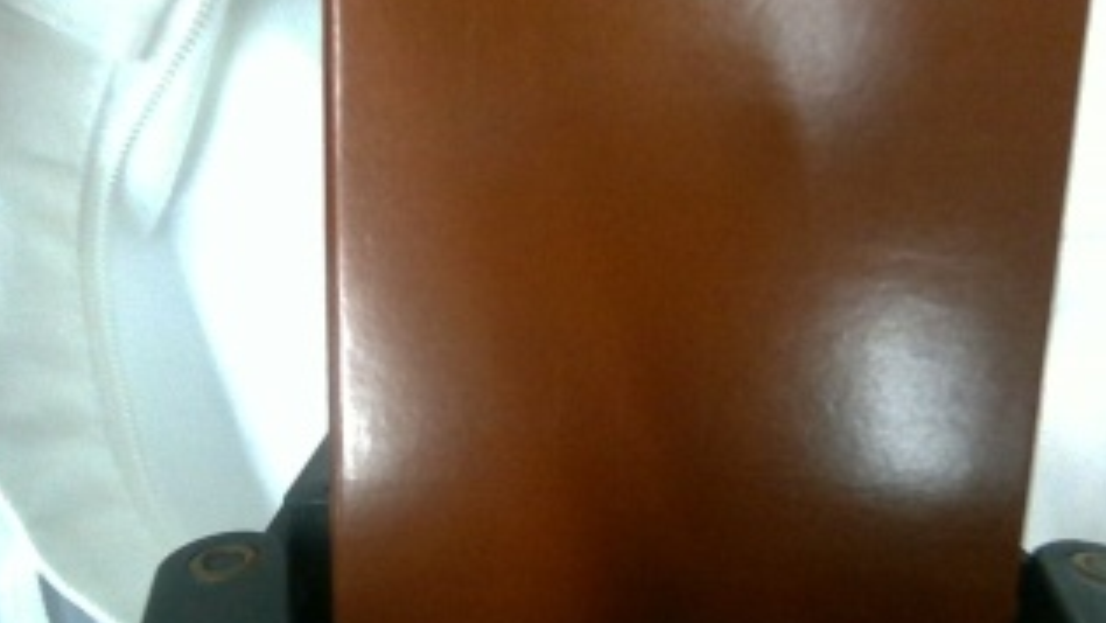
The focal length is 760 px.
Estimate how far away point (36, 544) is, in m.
0.12
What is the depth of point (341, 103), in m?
0.06
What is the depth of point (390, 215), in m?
0.07
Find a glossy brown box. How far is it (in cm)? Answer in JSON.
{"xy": [691, 376], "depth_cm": 6.7}
